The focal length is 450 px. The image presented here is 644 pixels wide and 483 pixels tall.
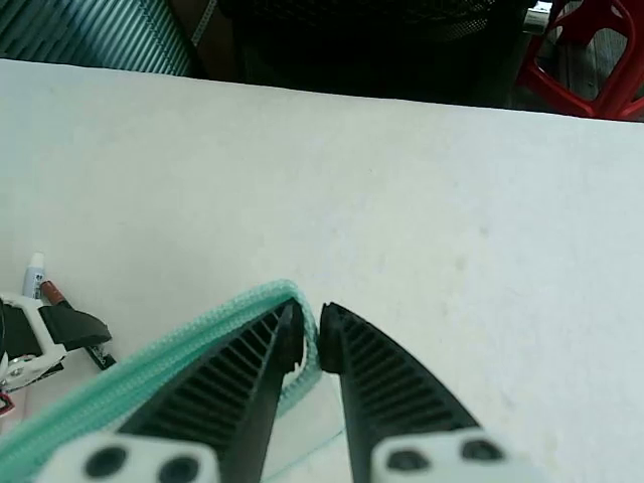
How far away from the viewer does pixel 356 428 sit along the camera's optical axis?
0.315 ft

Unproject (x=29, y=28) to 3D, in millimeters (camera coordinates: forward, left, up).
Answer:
(800, 539, 378)

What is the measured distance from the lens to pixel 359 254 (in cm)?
35.5

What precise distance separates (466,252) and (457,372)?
0.092 meters

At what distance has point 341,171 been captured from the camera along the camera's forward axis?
0.386 m

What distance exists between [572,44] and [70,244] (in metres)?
1.396

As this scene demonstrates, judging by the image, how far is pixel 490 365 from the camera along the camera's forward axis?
0.317 m

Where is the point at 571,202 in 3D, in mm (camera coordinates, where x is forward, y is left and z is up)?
(366, -191, 31)

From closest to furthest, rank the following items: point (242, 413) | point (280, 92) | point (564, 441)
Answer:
point (242, 413) < point (564, 441) < point (280, 92)

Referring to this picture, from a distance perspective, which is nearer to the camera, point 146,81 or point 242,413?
point 242,413

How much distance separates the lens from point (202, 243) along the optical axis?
36.4 centimetres

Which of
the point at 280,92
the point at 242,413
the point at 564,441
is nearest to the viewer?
the point at 242,413

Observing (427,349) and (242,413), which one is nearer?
(242,413)

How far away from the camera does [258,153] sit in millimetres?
397

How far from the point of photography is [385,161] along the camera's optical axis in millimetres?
388

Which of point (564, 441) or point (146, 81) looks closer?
point (564, 441)

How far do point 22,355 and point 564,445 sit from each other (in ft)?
1.080

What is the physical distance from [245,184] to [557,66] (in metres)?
1.208

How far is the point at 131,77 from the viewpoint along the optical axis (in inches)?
17.19

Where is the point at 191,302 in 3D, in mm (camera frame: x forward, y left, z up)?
(344, 107, -46)

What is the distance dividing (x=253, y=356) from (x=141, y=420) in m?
0.030

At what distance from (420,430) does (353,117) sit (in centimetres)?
35.4

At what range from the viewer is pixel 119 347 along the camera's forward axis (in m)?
0.333
